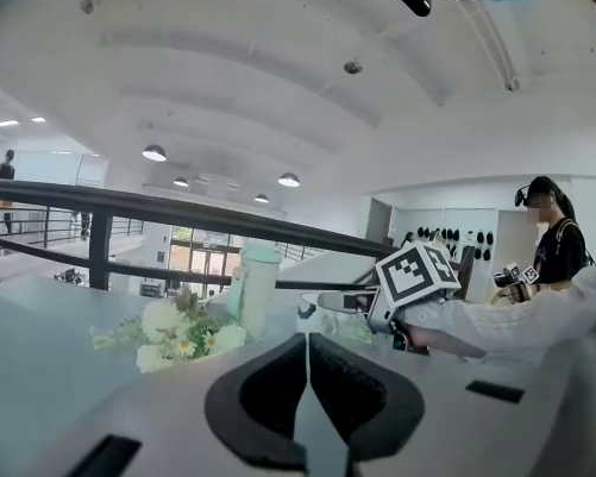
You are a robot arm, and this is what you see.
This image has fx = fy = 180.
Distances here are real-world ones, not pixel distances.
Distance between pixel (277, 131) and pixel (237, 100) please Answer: 1147 millimetres
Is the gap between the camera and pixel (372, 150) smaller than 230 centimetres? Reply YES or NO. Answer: NO
